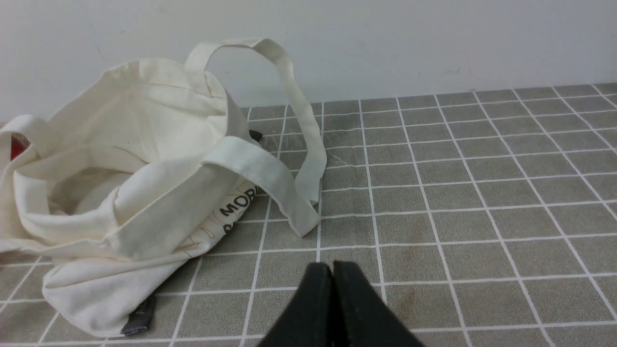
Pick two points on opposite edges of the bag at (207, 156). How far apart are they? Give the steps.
Actual span ≈ 30.0 cm
Endpoints: (25, 252), (309, 104)
Span in the image = √((309 − 25)² + (252 − 104)²) = 320 px
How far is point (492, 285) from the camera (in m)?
0.315
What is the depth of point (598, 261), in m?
0.323
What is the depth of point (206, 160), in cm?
32.2
